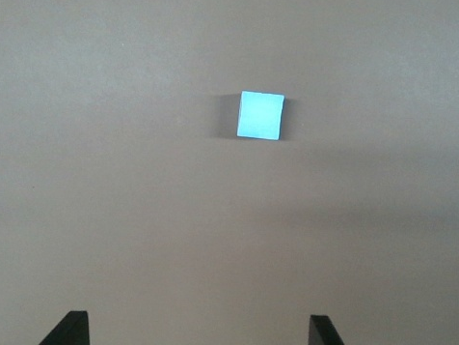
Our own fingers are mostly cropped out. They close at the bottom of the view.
Align with the blue block: left or right?
Right.
Camera frame question: should the TCP go up or down to point at the blue block?
Up.
how far ahead along the gripper direction is the blue block
Roughly is fine.
About 37 cm.
